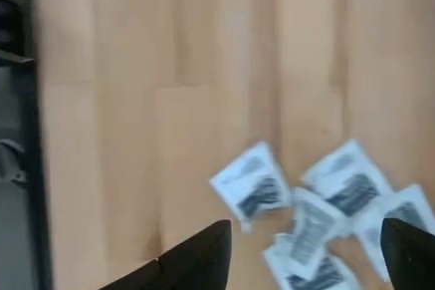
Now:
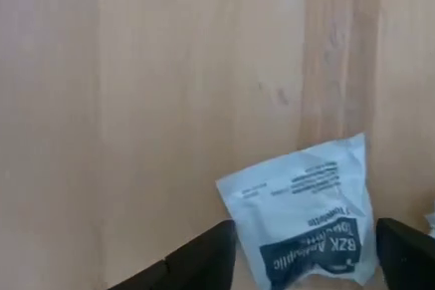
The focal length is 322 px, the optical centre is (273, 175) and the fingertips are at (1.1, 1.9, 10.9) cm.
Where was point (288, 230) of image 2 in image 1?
[245, 192]
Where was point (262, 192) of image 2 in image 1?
[230, 180]
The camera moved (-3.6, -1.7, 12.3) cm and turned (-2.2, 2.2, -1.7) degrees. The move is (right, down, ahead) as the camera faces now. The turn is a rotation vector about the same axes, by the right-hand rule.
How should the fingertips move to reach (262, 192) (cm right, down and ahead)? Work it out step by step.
Same point in image 1: (230, 180)
Lens distortion: small
Corrected for the turn = (230, 180) rotated by (2.2, -2.2, 1.7) degrees = (217, 166)
Disparity in x = 217 - 262 = -45 px
Pixels from centre = 217 - 273 = -56 px
Depth = (focal length * move right - pixels from centre * move ahead) / disparity = (322 * (-3.6) - (-56) * 12.3) / (-45) = (-1159.2 - (-688.8)) / (-45) = -470.4 / (-45) = 10.5 cm
Right of the camera = (x - centre x) * depth / focal length = (262 - 273) * 10.5 / 322 = -0.4 cm
Down from the camera = (y - centre y) * depth / focal length = (192 - 175) * 10.5 / 322 = 0.6 cm
From the fingertips = (right, down, depth) - fingertips = (-0.4, 0.6, 10.5) - (1.1, 1.9, 10.9) = (-1.5, -1.3, -0.4) cm
Would the fingertips close on that exact spot? maybe
